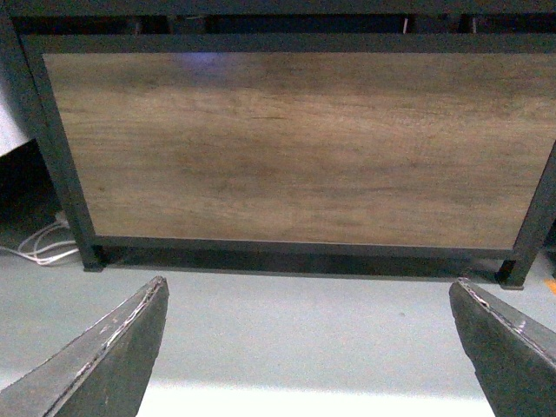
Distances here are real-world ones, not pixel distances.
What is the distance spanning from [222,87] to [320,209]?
316 millimetres

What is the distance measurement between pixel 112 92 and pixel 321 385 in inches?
26.11

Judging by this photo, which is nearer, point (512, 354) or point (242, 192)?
point (512, 354)

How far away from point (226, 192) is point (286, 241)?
180 millimetres

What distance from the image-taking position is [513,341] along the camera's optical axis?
76 millimetres

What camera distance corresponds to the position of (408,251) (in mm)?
786

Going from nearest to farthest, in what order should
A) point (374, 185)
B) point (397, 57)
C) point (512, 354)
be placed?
point (512, 354) < point (397, 57) < point (374, 185)

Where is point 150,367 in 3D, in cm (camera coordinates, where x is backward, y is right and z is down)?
(-8.9, -3.3, 4.0)

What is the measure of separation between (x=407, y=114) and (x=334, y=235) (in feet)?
0.98

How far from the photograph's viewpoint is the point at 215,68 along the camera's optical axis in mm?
608

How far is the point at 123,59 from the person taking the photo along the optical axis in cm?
60.9

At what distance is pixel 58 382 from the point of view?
2.41 inches

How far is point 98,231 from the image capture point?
0.82 meters

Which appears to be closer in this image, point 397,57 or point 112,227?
point 397,57

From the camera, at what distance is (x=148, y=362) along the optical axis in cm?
8.8

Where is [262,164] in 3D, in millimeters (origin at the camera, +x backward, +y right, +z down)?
(-698, -31, -97)

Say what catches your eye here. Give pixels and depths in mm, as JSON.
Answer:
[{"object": "wood-grain panel", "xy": [295, 148], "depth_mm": 676}]

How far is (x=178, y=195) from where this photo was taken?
0.75 meters
